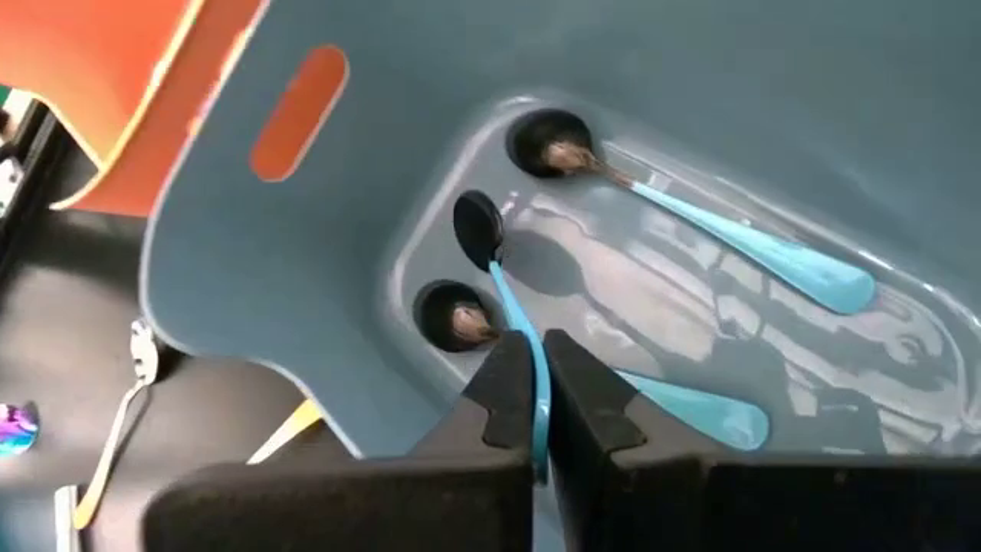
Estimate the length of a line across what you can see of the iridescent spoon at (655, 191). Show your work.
Real size ≈ 16.4 cm
Edge pixels: (512, 126), (874, 290)
Size in pixels = sqrt((874 - 512)^2 + (290 - 126)^2) = 397 px
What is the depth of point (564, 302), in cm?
23.0
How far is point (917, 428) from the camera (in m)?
0.163
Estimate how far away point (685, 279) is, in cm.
20.5
